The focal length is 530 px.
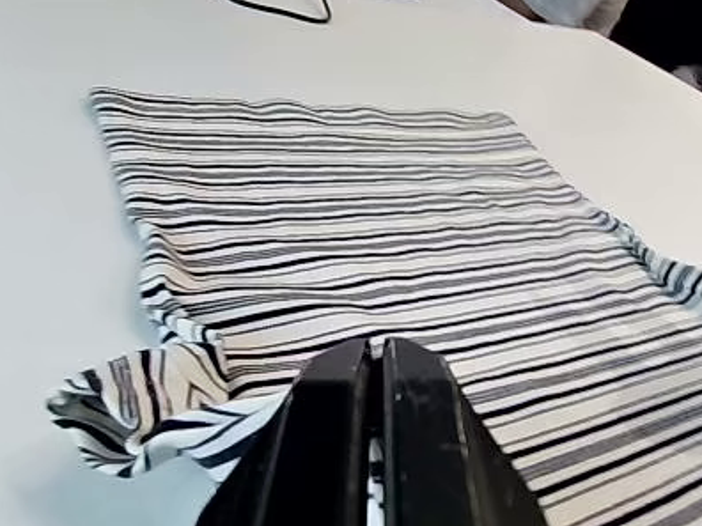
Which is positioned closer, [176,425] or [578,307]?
[176,425]

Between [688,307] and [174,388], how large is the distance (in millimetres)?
303

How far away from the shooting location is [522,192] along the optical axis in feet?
1.281

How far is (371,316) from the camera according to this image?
0.251 meters

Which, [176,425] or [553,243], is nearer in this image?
[176,425]

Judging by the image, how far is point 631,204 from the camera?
425 mm

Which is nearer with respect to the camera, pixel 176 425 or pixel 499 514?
pixel 499 514

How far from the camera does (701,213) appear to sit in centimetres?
44.9

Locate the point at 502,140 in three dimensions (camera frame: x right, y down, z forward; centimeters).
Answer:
(12.7, -10.1, 45.3)

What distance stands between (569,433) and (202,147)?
25.5cm

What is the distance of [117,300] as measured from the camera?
0.230 metres

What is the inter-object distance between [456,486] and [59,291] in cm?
21.3

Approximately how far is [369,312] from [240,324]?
0.199 feet

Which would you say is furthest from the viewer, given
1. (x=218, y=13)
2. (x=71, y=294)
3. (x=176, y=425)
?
(x=218, y=13)

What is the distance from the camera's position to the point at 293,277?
262mm

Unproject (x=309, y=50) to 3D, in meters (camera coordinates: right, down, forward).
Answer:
(-0.034, -0.181, 0.496)

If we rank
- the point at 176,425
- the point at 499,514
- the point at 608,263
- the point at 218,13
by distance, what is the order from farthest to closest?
the point at 218,13 → the point at 608,263 → the point at 176,425 → the point at 499,514

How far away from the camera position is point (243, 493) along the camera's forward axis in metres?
0.061

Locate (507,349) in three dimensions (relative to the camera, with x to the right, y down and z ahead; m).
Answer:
(0.076, 0.042, 0.252)

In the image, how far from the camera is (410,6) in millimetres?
687

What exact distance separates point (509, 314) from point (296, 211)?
129 mm

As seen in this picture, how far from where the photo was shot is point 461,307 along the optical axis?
0.272m

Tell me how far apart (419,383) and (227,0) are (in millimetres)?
539
